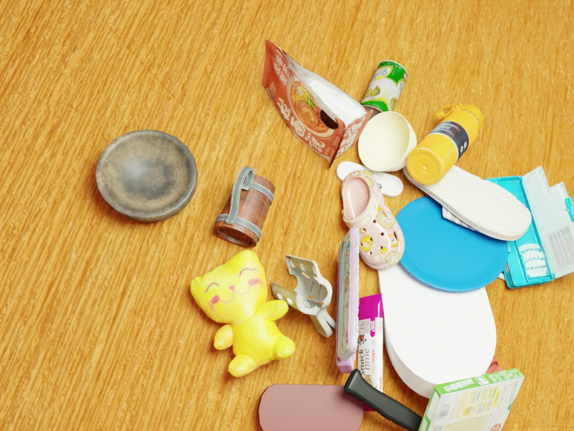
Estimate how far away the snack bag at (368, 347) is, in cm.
95.4
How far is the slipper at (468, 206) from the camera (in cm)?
107.2
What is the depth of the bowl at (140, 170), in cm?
95.0
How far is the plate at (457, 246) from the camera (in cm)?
104.8
